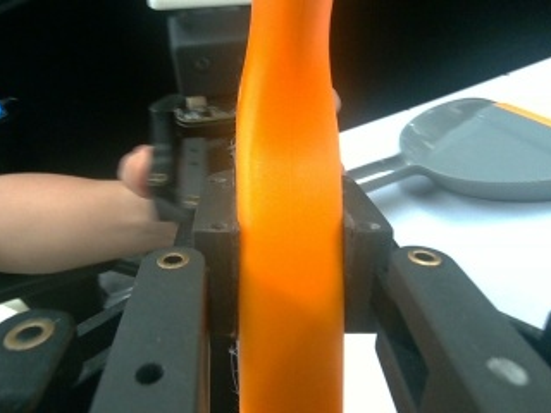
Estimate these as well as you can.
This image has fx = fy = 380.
### Looking at this photo, what's the depth of point (71, 233) in m?
0.316

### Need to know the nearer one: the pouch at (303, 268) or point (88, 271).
Pouch not visible

